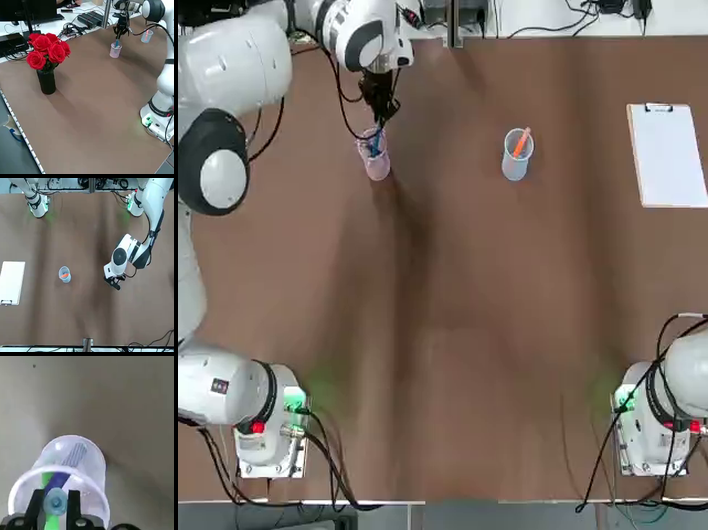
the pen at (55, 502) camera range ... 16.2 cm
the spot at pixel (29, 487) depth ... 21.1 cm
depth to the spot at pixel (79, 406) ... 28.6 cm
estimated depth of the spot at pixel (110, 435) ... 29.5 cm
